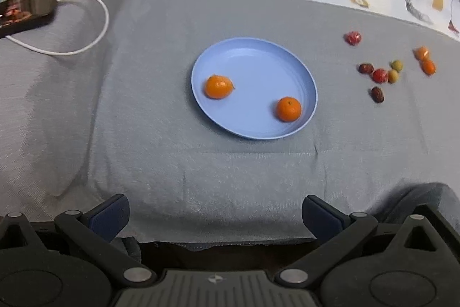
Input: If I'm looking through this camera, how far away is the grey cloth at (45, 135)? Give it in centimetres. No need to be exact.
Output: 24
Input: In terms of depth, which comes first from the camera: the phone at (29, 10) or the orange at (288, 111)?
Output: phone
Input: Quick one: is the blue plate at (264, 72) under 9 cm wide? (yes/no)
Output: No.
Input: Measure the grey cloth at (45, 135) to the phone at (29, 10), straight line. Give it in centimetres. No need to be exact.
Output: 16
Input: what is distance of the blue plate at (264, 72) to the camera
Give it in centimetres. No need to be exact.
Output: 44
